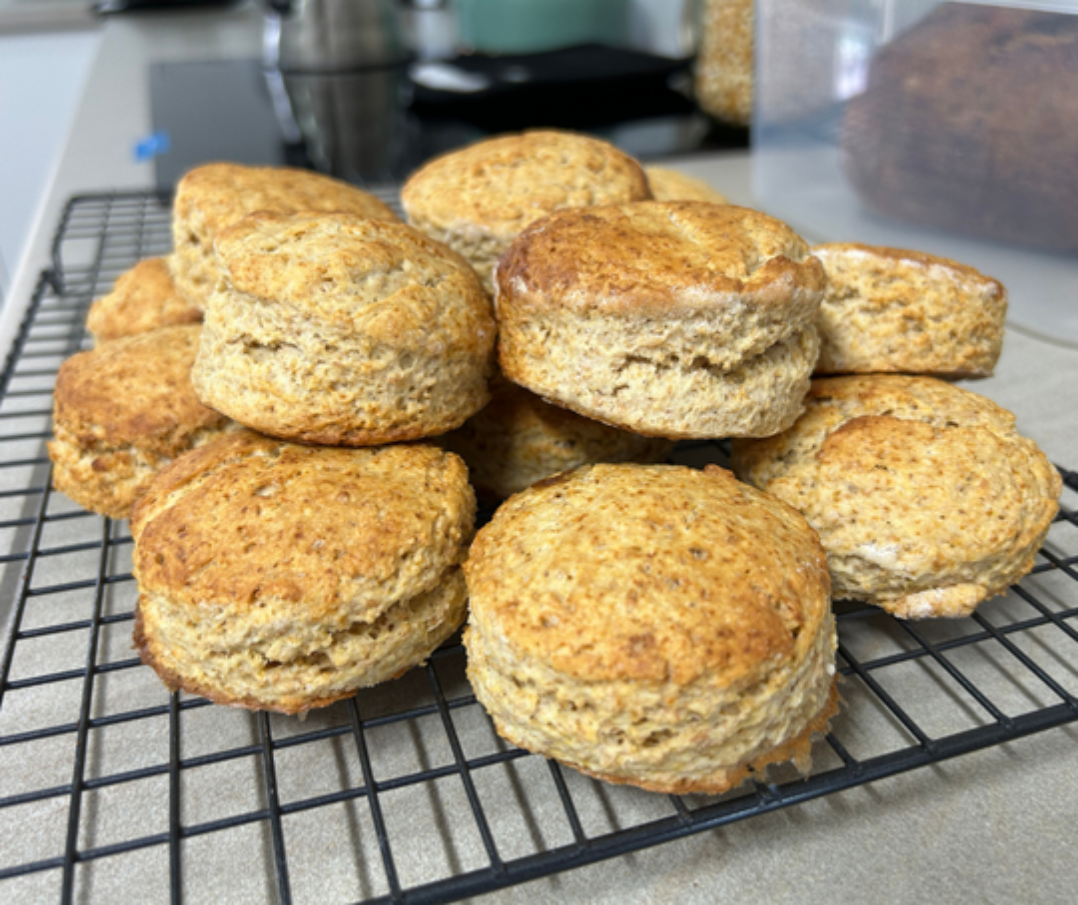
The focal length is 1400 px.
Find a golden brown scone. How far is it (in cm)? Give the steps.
Pixel: (653, 626)
Edges: (466, 574), (833, 674)
Size in the image = √((833 - 466)² + (674 - 574)²) = 380 px
Actual size ≈ 6.8 cm
Distance from the camera = focal length × actual size / size in the image = 1400 × 6.8 / 380 = 25.1 cm
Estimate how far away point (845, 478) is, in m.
0.29
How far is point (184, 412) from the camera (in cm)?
31.1
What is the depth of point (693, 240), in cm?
28.8
